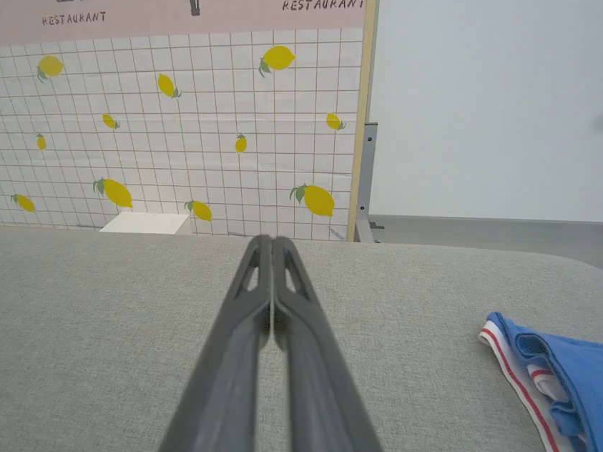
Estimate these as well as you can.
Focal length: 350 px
pixel (447, 172) z-depth (centimeters): 108
how much farther pixel (380, 47) is than pixel (112, 415) (centimeters): 69
estimated depth of pixel (66, 418) (centimeters): 23
pixel (444, 212) depth (from camera) (centimeters): 115
farther target (pixel (77, 202), pixel (99, 416)): pixel (77, 202)
pixel (99, 416) to pixel (77, 202) dist (centimeters): 98
